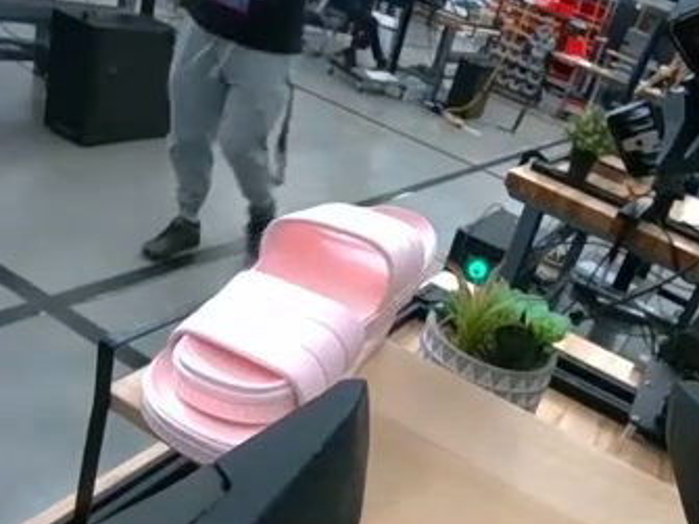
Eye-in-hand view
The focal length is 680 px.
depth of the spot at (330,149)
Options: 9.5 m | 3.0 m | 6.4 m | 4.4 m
4.4 m
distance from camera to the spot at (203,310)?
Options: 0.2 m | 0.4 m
0.4 m
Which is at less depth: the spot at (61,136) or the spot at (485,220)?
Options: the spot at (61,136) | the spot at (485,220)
the spot at (485,220)
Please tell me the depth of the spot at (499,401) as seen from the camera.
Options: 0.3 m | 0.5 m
0.5 m
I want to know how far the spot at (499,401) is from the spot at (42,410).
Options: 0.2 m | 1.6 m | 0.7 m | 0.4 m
1.6 m
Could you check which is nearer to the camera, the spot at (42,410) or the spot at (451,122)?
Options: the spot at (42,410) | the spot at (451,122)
the spot at (42,410)
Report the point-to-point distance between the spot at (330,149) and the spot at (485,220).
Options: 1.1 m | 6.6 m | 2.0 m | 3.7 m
2.0 m
